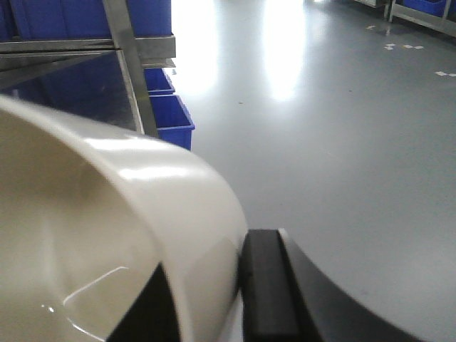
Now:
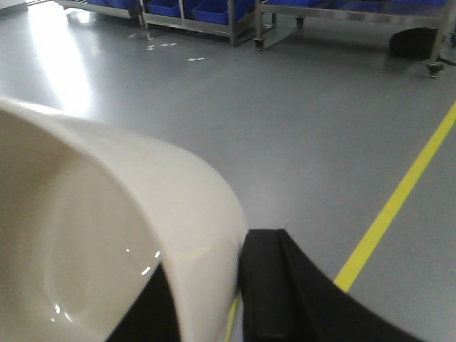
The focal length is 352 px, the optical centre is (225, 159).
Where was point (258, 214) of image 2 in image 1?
[359, 257]
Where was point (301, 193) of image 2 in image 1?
[415, 242]
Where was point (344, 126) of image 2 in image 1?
out of view
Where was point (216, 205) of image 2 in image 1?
moved
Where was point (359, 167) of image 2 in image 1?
out of view
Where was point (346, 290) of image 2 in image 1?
out of view
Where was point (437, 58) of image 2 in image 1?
out of view
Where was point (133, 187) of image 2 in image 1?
moved
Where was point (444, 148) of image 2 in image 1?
out of view
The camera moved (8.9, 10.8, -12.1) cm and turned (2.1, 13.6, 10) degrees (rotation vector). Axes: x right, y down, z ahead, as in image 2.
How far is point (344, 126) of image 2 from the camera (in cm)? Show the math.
In image 1: out of view, so can't triangulate
Estimated depth ≈ 196.9 cm
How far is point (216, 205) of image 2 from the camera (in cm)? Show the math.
In image 1: it moved, so can't triangulate
Estimated depth ≈ 12.1 cm
